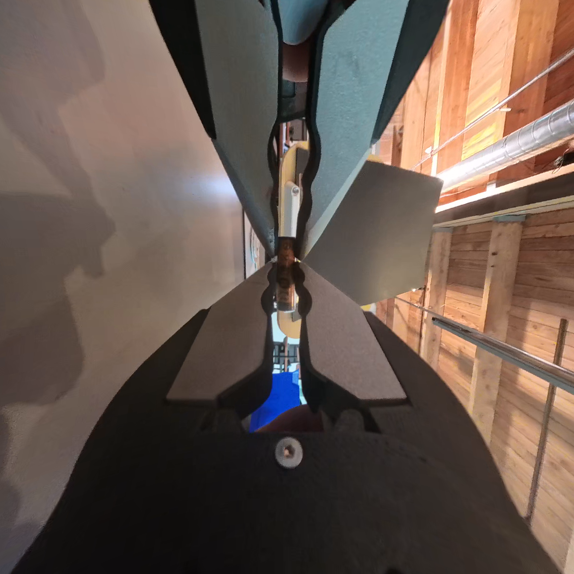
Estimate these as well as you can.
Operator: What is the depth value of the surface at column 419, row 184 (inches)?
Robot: Roughly 21.3 in.
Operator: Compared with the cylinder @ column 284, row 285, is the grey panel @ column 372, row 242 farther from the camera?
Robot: Yes.
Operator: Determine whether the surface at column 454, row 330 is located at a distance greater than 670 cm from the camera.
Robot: No.
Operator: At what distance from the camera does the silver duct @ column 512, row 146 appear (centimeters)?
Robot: Close to 203.5 cm.
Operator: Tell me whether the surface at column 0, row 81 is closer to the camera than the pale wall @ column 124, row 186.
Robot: Yes.
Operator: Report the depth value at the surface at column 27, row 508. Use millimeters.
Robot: It's about 85 mm away.
